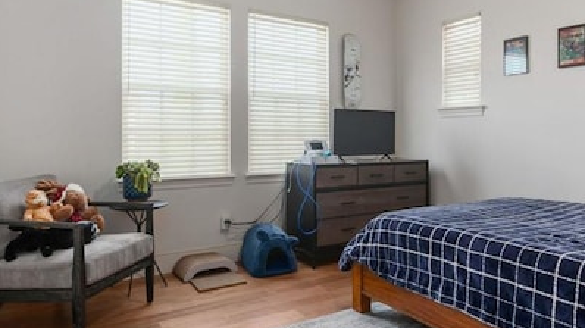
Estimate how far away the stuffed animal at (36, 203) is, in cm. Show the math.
Opposite edges: (37, 189), (38, 221)
Physical span: about 17.8 cm
Span in pixels = sqrt((38 - 37)^2 + (221 - 189)^2) = 32 px
Focal length: about 450 px
Distance = focal length * physical span / span in pixels = 450 * 17.8 / 32 = 250.3 cm
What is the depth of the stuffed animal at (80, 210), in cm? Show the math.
Opposite edges: (68, 184), (102, 232)
Physical span: about 36.0 cm
Span in pixels = sqrt((102 - 68)^2 + (232 - 184)^2) = 59 px
Distance = focal length * physical span / span in pixels = 450 * 36.0 / 59 = 274.6 cm
